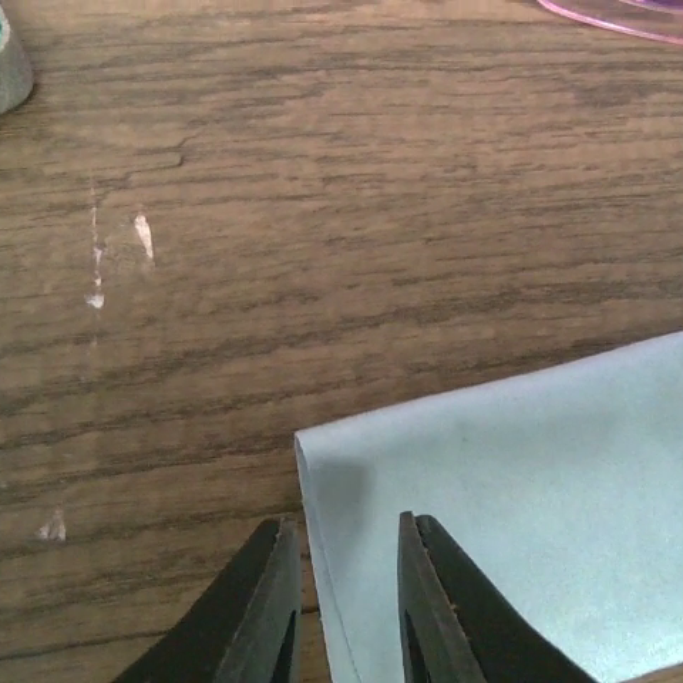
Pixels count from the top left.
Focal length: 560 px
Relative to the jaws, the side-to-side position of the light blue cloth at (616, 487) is 57 mm right.
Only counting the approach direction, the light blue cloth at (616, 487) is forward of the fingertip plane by 23 mm.
